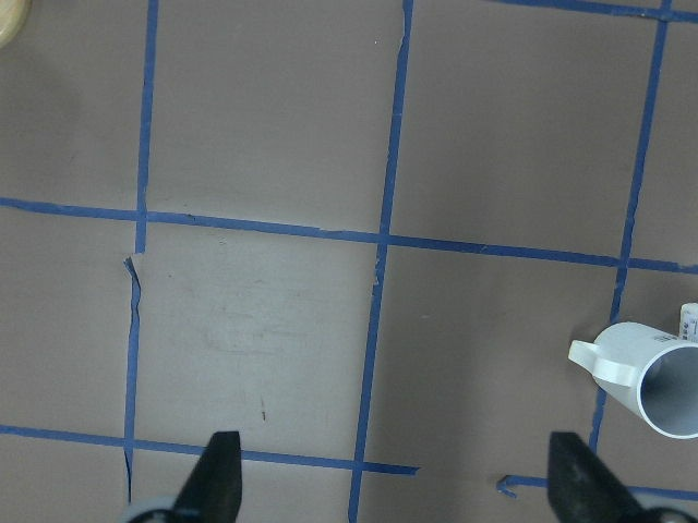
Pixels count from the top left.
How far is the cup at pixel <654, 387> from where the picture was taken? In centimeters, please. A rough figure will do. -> 50
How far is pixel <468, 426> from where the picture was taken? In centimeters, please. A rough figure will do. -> 52
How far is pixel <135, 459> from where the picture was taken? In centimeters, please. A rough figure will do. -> 52
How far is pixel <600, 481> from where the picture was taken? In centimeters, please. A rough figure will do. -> 12
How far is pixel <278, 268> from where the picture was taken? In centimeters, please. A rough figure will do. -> 50
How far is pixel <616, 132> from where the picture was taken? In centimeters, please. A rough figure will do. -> 49
